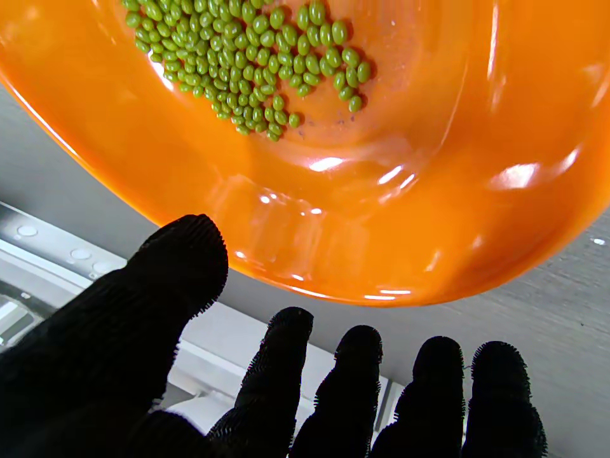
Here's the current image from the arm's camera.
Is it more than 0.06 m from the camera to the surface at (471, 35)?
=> Yes.
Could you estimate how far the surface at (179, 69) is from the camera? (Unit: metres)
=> Relative to the camera, the surface at (179, 69) sits at a depth of 0.144 m.
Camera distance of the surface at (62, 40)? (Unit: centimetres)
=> The surface at (62, 40) is at a depth of 13.6 cm.
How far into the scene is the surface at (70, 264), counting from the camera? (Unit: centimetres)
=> The surface at (70, 264) has a depth from the camera of 45.8 cm.
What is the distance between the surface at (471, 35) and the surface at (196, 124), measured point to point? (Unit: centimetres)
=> Taking depth into account, the surface at (471, 35) and the surface at (196, 124) are 11.5 cm apart.
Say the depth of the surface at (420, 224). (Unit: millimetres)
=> The range from the camera to the surface at (420, 224) is 122 mm.
